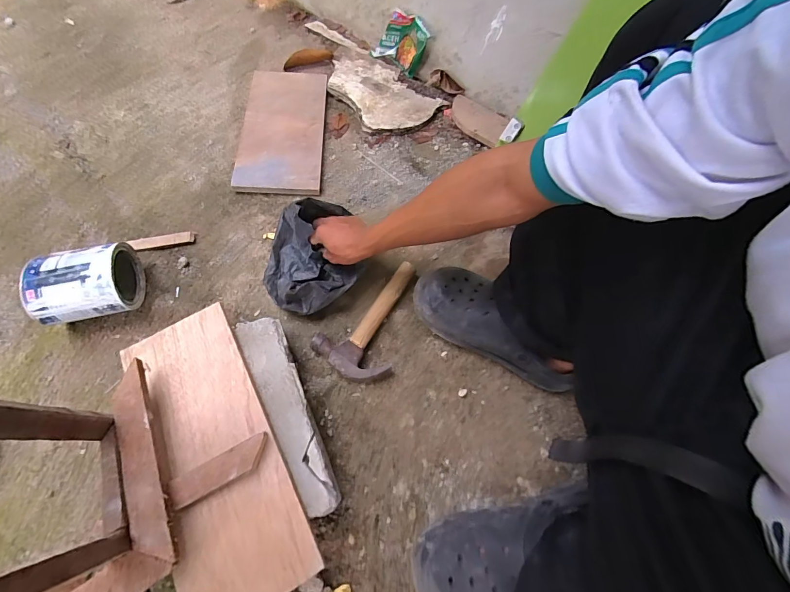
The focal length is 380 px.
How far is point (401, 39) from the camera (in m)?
0.875
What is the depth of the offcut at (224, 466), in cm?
44.4
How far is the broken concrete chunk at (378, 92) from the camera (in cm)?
90.4
